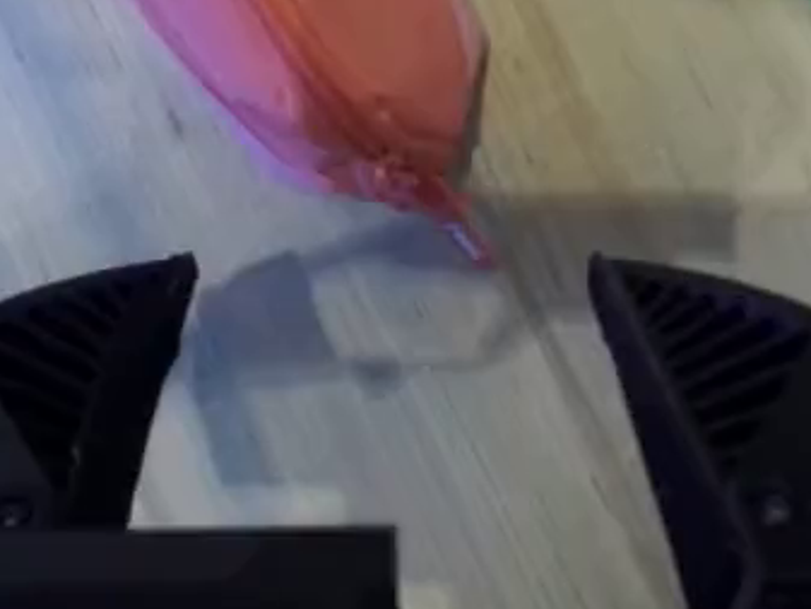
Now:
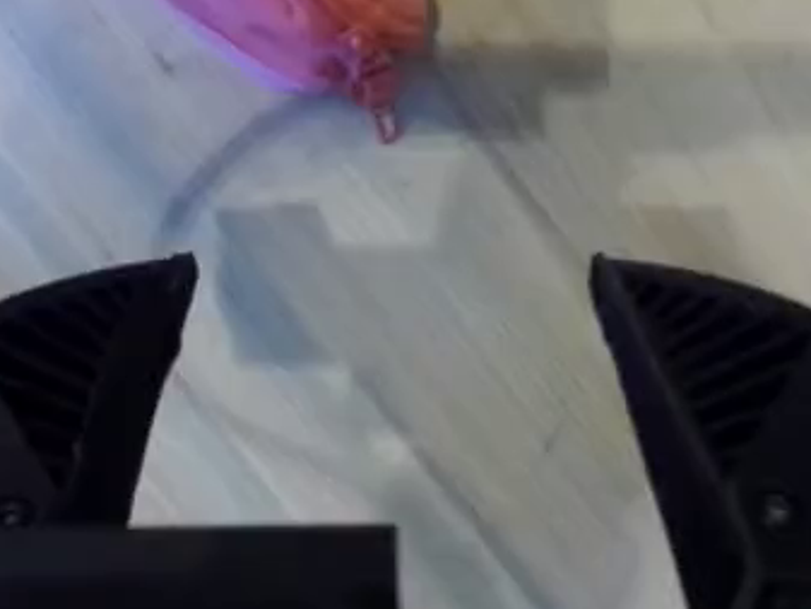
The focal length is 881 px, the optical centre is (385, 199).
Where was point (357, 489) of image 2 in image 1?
out of view
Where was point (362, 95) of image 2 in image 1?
[378, 196]
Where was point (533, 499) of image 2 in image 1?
out of view
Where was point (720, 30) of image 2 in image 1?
out of view
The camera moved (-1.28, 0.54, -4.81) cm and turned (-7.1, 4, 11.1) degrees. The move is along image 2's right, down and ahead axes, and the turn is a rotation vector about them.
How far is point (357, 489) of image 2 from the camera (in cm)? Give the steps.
Match in image 1: out of view, so can't triangulate
Depth by eye ~ 35.0 cm
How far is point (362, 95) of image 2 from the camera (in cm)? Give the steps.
Match in image 1: (378, 196)
Lens distortion: small
With the camera's turn undone = (378, 196) rotated by (7.1, -4, -11.1) degrees = (305, 94)
Parallax in x = 305 - 362 = -57 px
Pixels from centre = 305 - 385 = -80 px
Depth = (focal length * move right - pixels from centre * move ahead) / parallax = (881 * (-1.28) - (-80) * (-4.81)) / (-57) = (-1127.68 - 384.8) / (-57) = -1512.48 / (-57) = 26.5 cm
